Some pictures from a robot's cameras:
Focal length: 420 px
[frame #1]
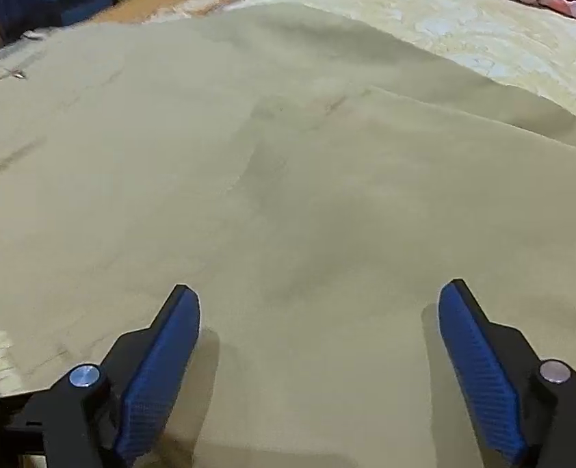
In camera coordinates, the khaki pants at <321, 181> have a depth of 18.0 cm.
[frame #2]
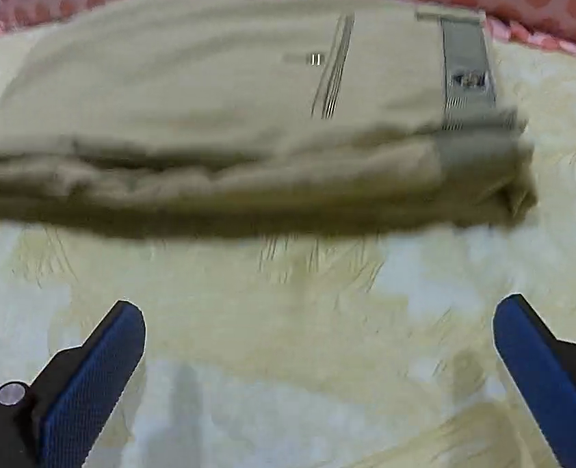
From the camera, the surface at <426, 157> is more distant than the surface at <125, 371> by 4.5 cm.
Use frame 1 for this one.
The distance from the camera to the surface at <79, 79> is 29.4 cm.
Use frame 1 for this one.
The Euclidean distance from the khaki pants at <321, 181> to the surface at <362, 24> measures 16.2 cm.
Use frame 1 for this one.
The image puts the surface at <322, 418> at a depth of 11.8 cm.
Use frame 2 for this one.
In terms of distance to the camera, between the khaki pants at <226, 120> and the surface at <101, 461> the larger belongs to the khaki pants at <226, 120>.
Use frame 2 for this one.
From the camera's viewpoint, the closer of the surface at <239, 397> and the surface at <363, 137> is the surface at <239, 397>.
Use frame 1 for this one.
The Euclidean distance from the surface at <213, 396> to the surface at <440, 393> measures 6.9 cm.
